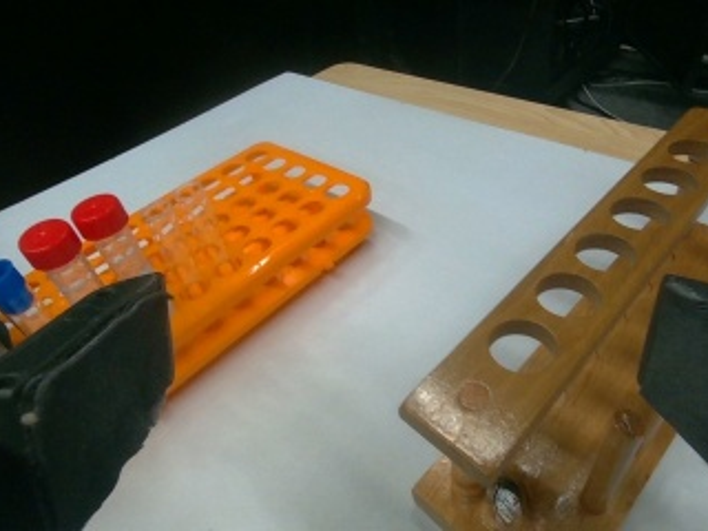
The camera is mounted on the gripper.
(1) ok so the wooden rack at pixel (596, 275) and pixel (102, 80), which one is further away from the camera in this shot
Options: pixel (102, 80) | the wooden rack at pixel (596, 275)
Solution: pixel (102, 80)
